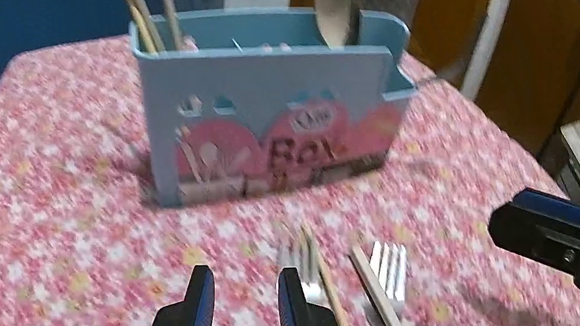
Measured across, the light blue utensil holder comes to 127 millimetres.
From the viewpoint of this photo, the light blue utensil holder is 198 millimetres away.
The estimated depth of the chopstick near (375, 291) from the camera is 188 millimetres.
